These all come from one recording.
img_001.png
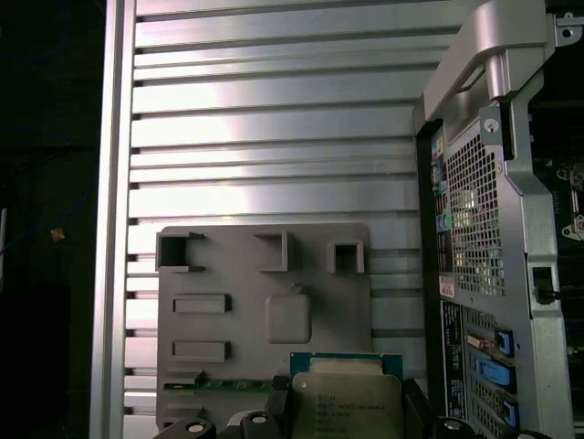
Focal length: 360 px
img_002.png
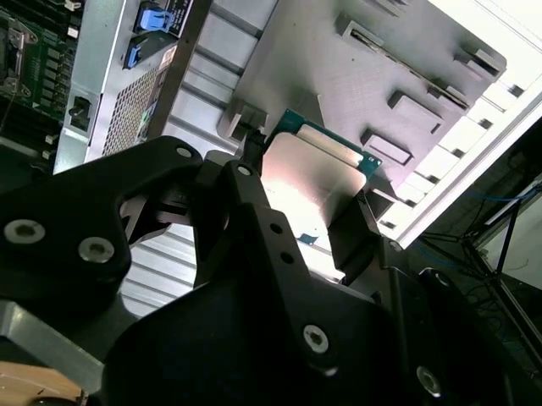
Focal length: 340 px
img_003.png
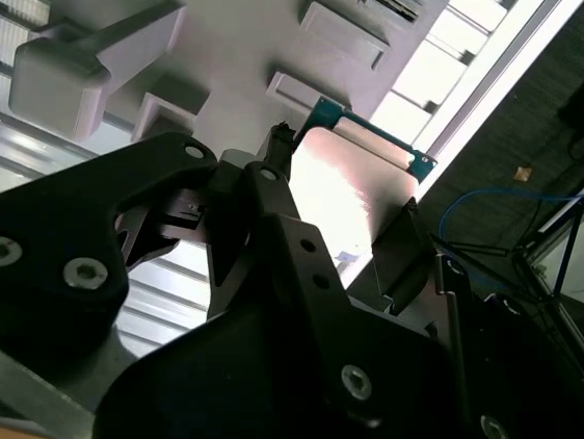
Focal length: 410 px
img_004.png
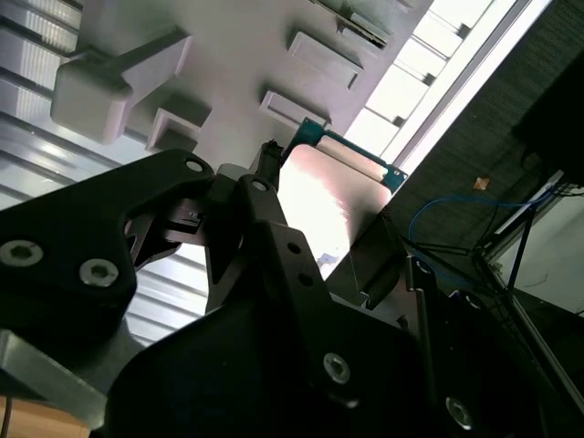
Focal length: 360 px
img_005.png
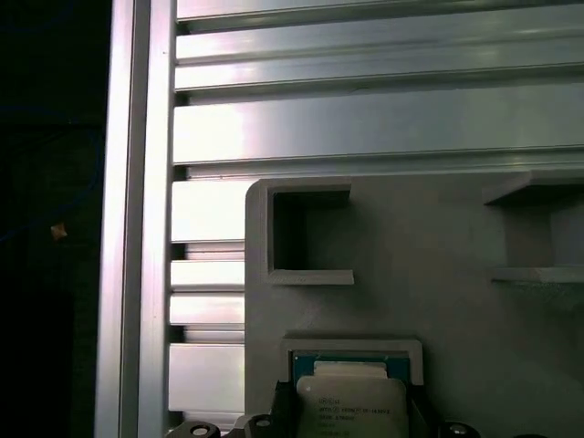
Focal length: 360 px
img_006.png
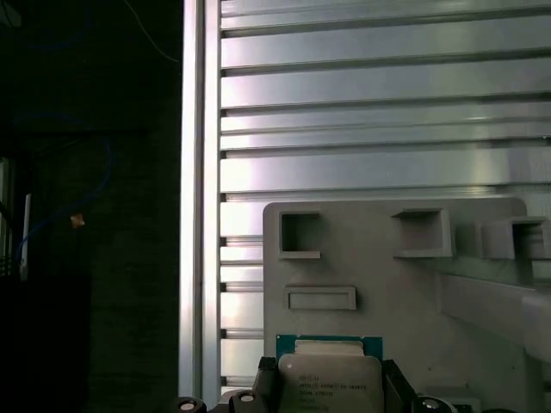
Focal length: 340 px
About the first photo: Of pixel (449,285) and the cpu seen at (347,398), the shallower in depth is the cpu seen at (347,398).
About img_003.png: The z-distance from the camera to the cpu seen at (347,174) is 14.5 cm.
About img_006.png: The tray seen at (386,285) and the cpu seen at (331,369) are 16.7 cm apart.
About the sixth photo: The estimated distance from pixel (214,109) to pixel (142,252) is 104.0 cm.
